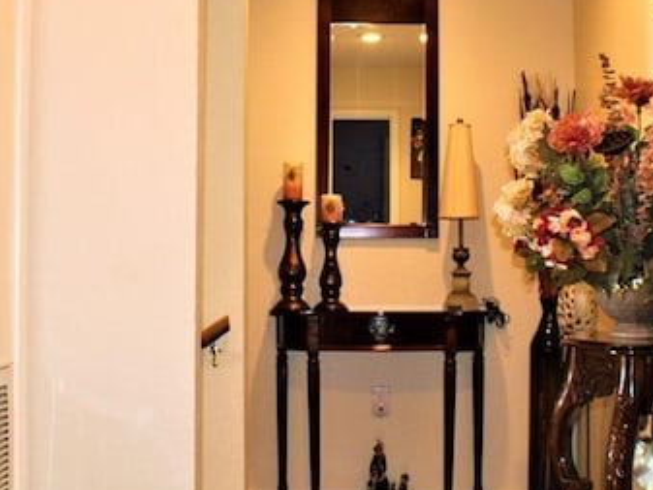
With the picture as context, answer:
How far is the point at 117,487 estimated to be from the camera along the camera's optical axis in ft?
5.89

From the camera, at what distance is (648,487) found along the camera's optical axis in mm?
2197

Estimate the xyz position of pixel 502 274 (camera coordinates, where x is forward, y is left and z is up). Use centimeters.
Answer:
(368, -73, -12)

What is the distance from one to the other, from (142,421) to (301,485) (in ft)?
6.62

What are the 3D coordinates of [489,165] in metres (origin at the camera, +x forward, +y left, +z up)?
(3.68, -0.68, 0.33)

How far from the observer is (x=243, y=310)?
8.37 ft

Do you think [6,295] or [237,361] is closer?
[6,295]

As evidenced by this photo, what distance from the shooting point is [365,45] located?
146 inches

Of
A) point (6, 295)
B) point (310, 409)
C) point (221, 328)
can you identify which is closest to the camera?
point (6, 295)

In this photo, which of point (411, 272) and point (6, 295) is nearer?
point (6, 295)

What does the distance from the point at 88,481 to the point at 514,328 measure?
2293 mm

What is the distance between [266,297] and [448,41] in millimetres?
1330

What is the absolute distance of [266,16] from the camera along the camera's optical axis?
3.69m

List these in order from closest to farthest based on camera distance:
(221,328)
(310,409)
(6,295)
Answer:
(6,295)
(221,328)
(310,409)

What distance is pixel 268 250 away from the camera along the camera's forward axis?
369 cm

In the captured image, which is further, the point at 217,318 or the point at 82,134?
the point at 217,318

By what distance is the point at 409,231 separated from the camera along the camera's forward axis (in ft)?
12.1

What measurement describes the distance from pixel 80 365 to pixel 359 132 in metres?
2.13

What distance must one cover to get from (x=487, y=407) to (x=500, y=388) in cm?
10

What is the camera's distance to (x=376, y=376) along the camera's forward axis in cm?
370

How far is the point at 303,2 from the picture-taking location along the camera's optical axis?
3.70 metres

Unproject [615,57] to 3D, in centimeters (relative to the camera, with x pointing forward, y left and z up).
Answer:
(313, -103, 67)

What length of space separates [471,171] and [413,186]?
267 mm
